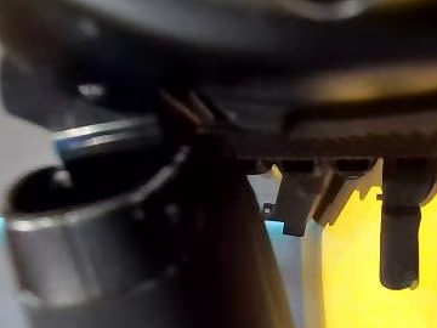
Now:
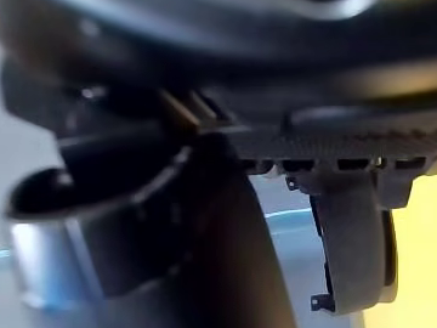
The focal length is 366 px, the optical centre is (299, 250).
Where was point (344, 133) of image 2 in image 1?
on the gripper
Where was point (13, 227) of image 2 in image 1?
on the gripper
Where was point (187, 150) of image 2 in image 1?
on the gripper
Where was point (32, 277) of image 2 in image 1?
on the gripper
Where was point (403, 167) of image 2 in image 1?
on the gripper
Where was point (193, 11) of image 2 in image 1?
moved
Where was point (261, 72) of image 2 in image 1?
on the gripper
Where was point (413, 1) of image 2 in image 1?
on the gripper
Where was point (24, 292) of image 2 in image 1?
on the gripper
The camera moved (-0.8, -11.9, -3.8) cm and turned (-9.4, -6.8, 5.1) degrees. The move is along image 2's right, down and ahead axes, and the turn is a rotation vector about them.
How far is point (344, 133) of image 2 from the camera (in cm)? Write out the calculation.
Same point in image 1: it moves with the camera, so can't triangulate
Depth by eye ≈ 6.5 cm
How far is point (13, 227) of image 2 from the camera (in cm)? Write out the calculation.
Same point in image 1: it moves with the camera, so can't triangulate
Depth by eye ≈ 4.0 cm
